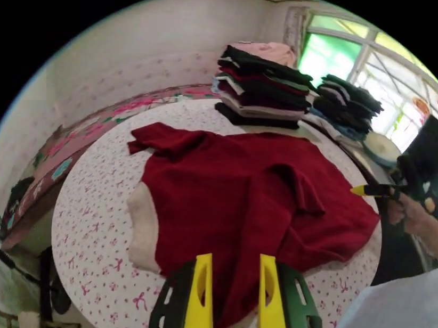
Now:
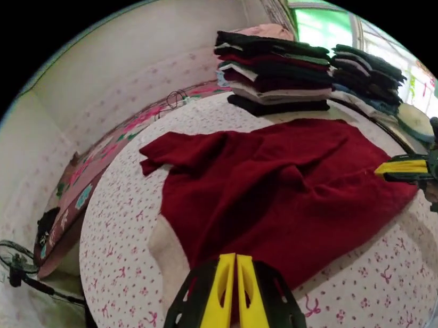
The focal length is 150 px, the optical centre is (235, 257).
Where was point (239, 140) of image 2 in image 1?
[215, 141]
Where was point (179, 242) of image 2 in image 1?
[153, 203]
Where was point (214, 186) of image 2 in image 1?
[188, 168]
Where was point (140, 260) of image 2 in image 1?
[115, 217]
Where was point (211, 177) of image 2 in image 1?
[187, 162]
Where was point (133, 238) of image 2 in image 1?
[111, 201]
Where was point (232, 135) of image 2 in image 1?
[210, 135]
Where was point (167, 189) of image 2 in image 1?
[149, 166]
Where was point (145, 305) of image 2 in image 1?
[112, 253]
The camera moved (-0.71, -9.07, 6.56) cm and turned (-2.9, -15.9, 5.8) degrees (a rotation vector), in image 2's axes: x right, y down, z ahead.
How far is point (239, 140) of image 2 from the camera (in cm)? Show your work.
Match in image 1: (215, 141)
Lens distortion: too large to triangulate
Depth ≈ 31.2 cm
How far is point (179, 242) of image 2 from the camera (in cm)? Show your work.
Match in image 1: (153, 203)
Lens distortion: too large to triangulate
Depth ≈ 25.3 cm
